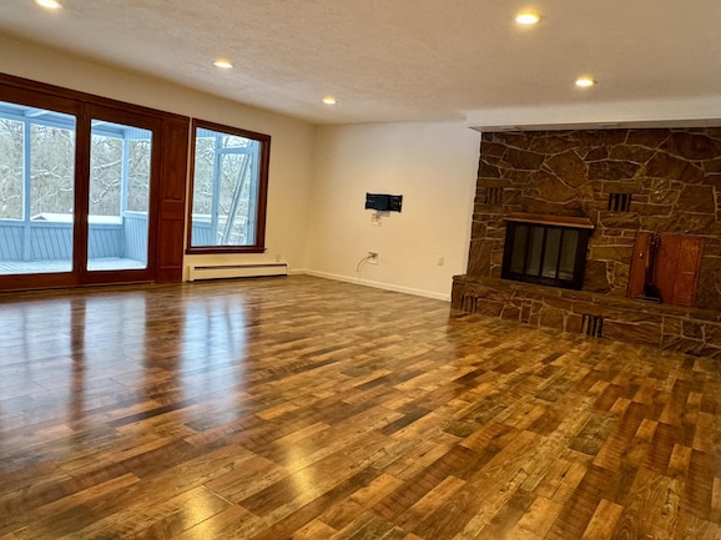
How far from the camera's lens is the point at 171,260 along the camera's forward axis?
20.8ft

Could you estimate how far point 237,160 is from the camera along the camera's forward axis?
23.0ft

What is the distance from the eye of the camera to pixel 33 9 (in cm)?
379

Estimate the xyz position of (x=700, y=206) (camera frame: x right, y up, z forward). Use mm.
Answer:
(3421, 640, 4946)

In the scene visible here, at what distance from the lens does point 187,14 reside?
11.6ft

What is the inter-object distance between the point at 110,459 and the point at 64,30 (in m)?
3.82

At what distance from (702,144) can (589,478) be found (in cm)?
427

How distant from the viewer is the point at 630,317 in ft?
16.2

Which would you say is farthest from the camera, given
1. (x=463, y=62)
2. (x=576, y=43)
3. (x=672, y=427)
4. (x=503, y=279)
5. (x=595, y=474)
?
(x=503, y=279)

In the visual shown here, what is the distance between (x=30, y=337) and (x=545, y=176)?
524cm

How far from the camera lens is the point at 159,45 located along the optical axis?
4351 millimetres

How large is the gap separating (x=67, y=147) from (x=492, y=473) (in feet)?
17.1

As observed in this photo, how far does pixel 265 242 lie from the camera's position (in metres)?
7.46

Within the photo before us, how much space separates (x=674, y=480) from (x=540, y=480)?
62cm

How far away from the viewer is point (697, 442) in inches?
102

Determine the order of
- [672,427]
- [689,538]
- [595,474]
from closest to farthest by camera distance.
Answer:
[689,538], [595,474], [672,427]

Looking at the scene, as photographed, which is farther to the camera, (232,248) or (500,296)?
(232,248)

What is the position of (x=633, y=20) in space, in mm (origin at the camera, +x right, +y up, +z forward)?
(1623, 1485, 2935)

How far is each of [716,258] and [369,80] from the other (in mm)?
3860

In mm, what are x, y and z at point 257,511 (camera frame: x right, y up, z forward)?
(-358, -843, 1749)

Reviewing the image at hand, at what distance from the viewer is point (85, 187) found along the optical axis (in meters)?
5.40

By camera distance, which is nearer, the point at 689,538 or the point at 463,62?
the point at 689,538

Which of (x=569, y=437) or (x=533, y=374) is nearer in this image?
(x=569, y=437)
